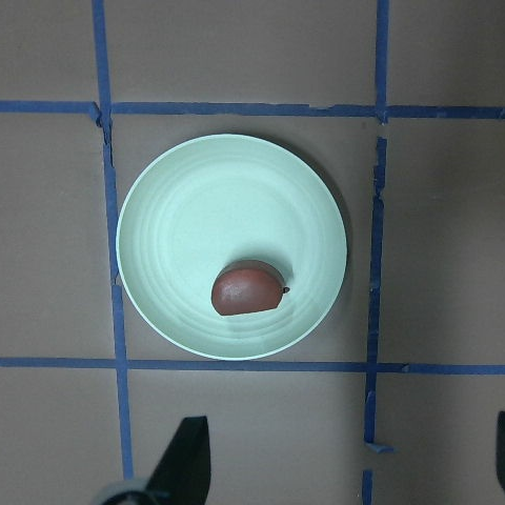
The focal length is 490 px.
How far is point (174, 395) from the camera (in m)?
0.48
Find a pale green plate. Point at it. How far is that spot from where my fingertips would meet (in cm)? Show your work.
Where the fingertips would meet: at (350, 429), depth ≈ 16.0 cm
Pale green plate: at (221, 200), depth ≈ 43.8 cm
Forward = object depth - fingertip depth = 43.8 - 16.0 = 27.8 cm
Right of the fingertips ≈ -9.4 cm
Down from the fingertips ≈ -10.6 cm
Total distance = √(forward² + right² + down²) = √(27.8² + (-9.4)² + (-10.6)²) = 31.2 cm
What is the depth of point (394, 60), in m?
0.42
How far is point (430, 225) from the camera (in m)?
0.45
